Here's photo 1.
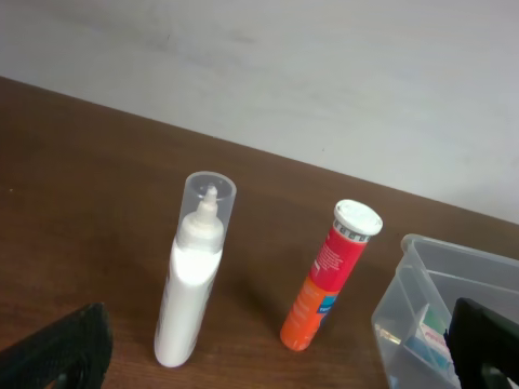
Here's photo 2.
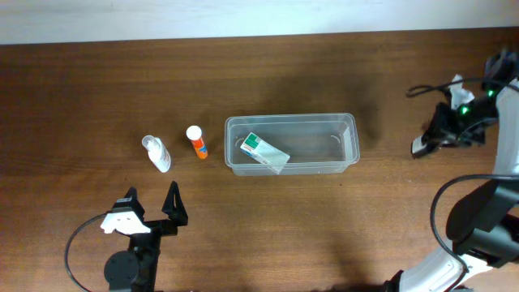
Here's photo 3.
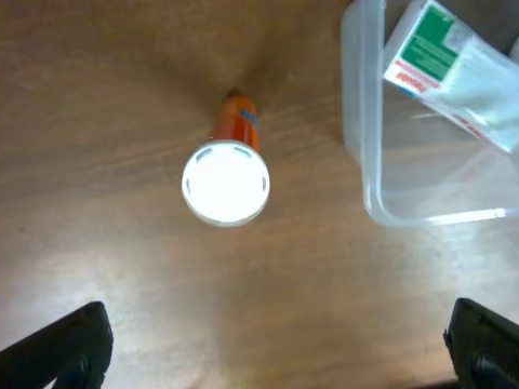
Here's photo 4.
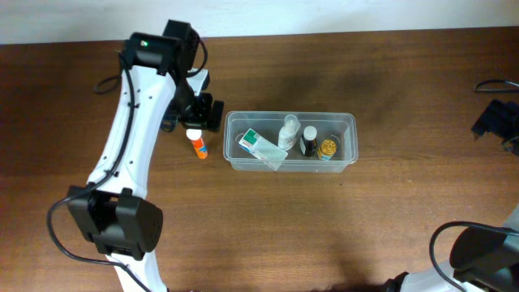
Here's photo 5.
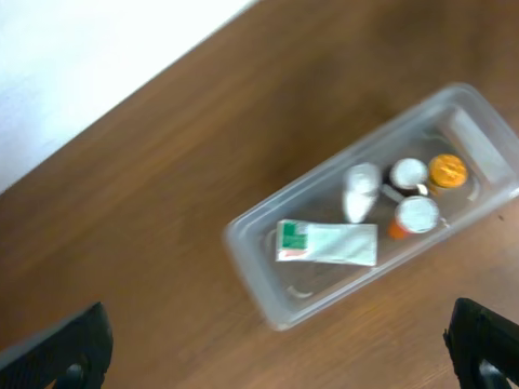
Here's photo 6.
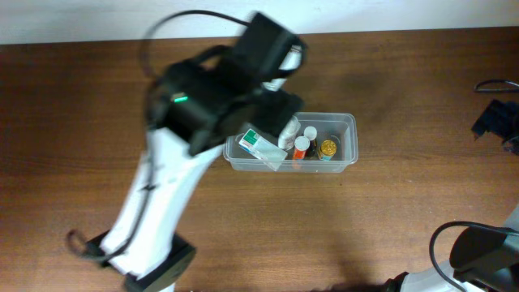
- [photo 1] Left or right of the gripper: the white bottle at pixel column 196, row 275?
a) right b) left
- b
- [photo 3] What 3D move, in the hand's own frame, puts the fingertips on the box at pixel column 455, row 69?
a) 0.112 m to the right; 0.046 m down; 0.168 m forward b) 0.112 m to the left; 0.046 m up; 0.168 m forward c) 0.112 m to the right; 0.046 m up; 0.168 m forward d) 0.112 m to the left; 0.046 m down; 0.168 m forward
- c
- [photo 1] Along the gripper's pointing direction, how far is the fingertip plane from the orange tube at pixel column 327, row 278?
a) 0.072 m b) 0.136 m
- b
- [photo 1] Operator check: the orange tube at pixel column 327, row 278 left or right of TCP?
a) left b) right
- b
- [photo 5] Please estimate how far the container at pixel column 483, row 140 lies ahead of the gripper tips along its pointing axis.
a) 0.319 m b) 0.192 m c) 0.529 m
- a
